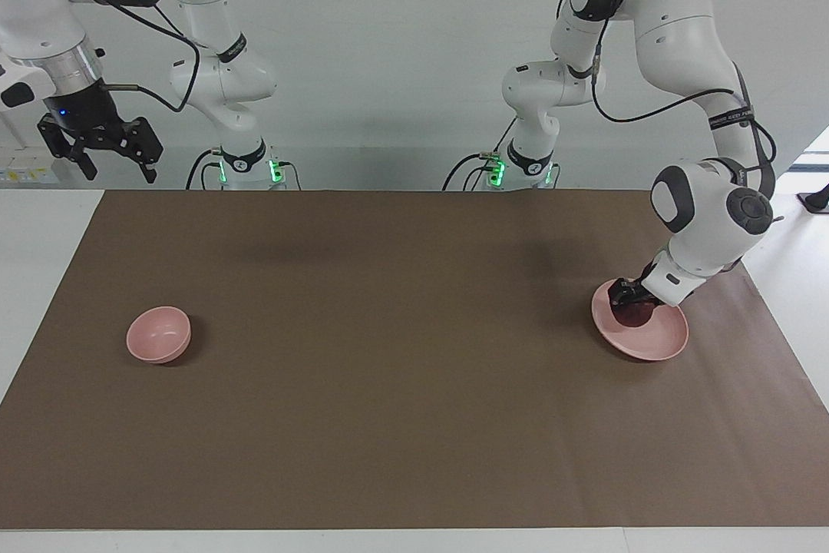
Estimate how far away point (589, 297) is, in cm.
103.4
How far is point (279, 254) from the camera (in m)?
1.11
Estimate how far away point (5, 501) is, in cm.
79.0
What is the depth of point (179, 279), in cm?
107.0
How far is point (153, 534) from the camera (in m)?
0.77
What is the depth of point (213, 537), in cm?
76.7
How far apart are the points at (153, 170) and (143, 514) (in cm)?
56.3
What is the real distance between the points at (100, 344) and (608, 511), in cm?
100.5
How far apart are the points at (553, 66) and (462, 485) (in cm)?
94.1
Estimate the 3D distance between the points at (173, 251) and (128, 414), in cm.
39.3
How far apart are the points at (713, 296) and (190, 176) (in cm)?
144.3
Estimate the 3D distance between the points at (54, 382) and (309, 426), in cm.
51.0
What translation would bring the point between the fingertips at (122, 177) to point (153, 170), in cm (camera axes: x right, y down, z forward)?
5.6, -0.6, -2.0
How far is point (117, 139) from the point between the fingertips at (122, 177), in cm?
8.9
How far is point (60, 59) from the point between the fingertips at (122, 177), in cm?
21.1
